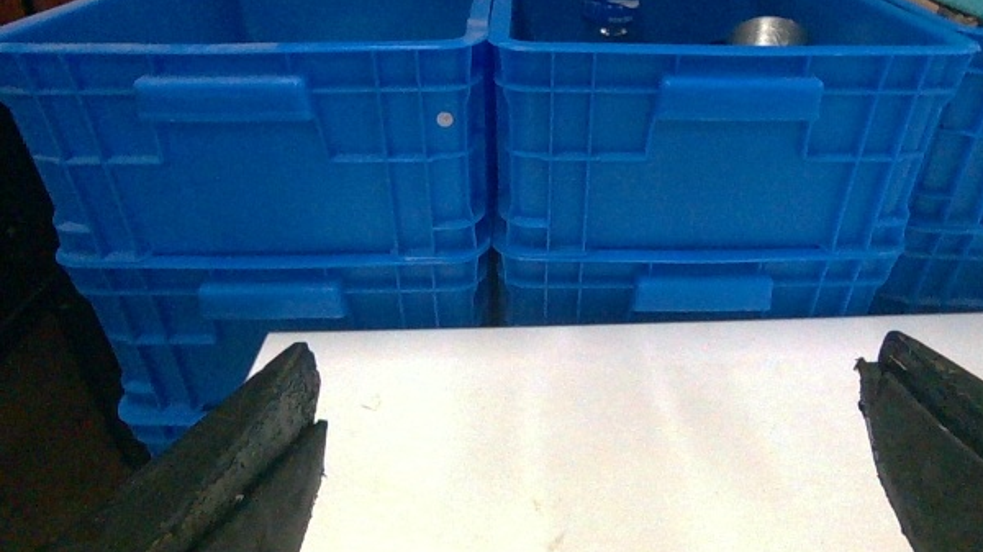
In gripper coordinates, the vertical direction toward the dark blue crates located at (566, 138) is down.
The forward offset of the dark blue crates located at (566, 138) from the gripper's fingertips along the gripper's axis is 13 inches.
